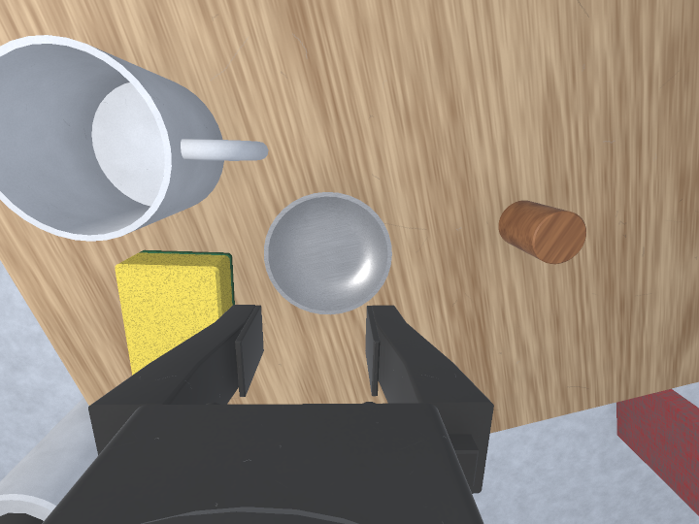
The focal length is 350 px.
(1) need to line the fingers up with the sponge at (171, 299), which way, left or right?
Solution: From what I can see, left.
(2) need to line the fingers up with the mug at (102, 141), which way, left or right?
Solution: From what I can see, left.
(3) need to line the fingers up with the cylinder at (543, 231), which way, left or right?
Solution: From what I can see, right.
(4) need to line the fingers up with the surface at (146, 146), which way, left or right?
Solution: From what I can see, left.
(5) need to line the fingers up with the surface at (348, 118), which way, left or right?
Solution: From what I can see, right.
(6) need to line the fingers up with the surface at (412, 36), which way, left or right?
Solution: From what I can see, right.
